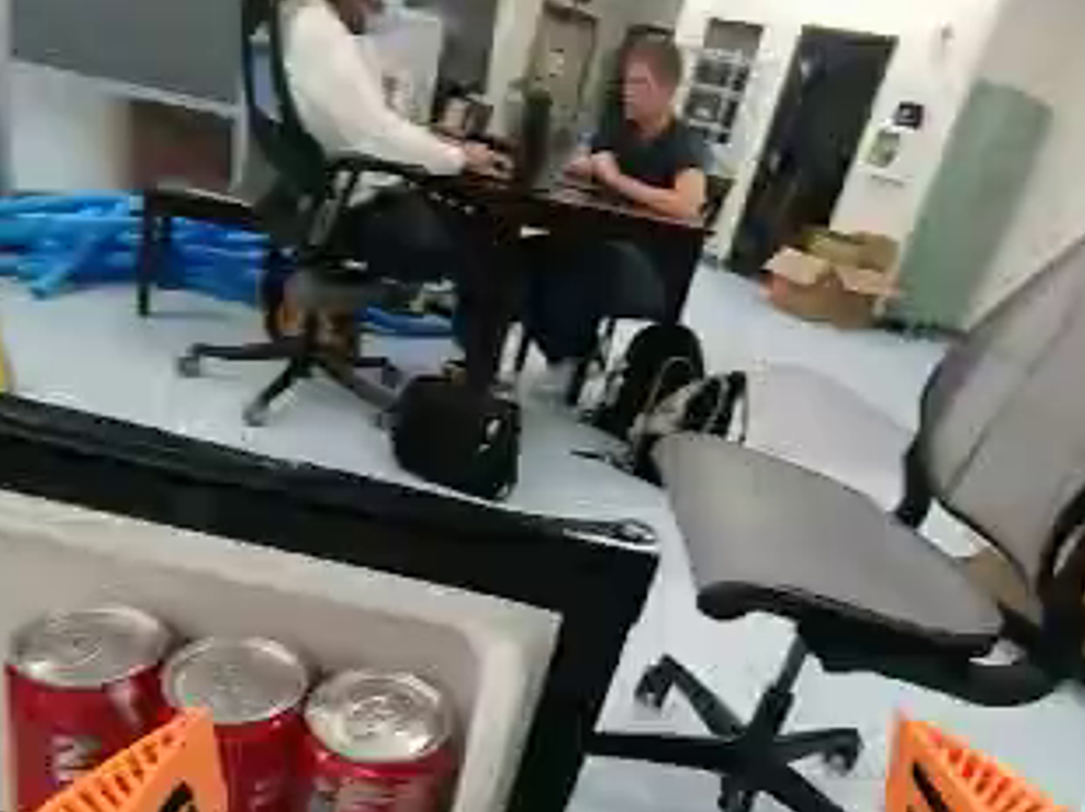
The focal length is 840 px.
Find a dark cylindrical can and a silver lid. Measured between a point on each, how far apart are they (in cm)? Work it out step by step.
Dark cylindrical can: pixel (246, 680), depth ≈ 33.1 cm
Silver lid: pixel (369, 715), depth ≈ 33.2 cm
Gap across the image ≈ 5.0 cm
Depth gap = 33.2 − 33.1 = 0.1 cm
Distance = √(gap across the image² + depth gap²) = √(5.0² + 0.1²) = 5.0 cm
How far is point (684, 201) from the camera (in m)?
2.751
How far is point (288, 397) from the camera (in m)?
2.623
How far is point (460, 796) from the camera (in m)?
0.322
